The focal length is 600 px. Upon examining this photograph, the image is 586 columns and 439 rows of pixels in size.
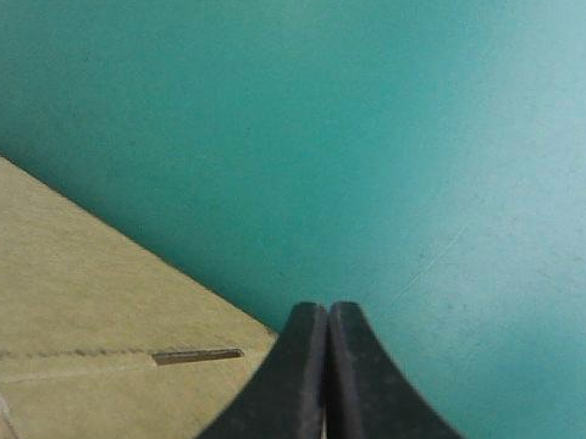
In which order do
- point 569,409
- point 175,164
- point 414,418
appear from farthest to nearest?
point 175,164, point 569,409, point 414,418

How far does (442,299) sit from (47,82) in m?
0.302

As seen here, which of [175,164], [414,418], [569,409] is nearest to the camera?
[414,418]

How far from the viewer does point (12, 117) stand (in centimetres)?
42.6

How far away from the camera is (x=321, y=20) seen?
347 mm

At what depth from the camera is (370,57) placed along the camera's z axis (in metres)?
0.331

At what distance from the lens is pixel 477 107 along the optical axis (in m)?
0.303

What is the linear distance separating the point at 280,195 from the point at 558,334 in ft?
0.517

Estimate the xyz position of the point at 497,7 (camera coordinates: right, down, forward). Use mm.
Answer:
(107, -111, 308)

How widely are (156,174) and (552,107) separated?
0.228 m

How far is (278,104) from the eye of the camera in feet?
1.143

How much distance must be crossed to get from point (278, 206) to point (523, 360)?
5.79 inches

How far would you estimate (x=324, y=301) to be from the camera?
12.55 inches

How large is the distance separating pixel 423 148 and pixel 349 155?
0.131 ft

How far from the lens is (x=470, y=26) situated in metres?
0.311

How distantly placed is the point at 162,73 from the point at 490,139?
20.8 centimetres

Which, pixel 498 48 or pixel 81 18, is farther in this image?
pixel 81 18

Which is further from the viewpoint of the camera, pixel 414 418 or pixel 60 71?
pixel 60 71

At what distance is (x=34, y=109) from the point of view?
16.51 inches

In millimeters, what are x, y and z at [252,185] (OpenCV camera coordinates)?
(-23, -19, 346)

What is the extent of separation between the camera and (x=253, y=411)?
81mm

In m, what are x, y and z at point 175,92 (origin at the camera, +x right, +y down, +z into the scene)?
(-0.074, -0.080, 0.378)
